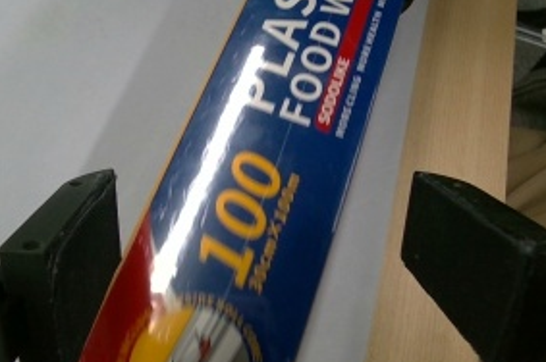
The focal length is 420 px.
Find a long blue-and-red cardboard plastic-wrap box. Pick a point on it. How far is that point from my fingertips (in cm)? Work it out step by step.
Where the fingertips would meet: pixel (257, 198), depth ≈ 11.2 cm
Long blue-and-red cardboard plastic-wrap box: pixel (193, 347), depth ≈ 10.6 cm
Forward = object depth - fingertip depth = 10.6 - 11.2 = -0.6 cm
Right of the fingertips ≈ -1.7 cm
Down from the fingertips ≈ 3.8 cm
Straight-line distance = √(forward² + right² + down²) = √((-0.6)² + (-1.7)² + 3.8²) = 4.2 cm
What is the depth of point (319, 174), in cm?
12.1
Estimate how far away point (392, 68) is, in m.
0.245
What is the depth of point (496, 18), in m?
0.292
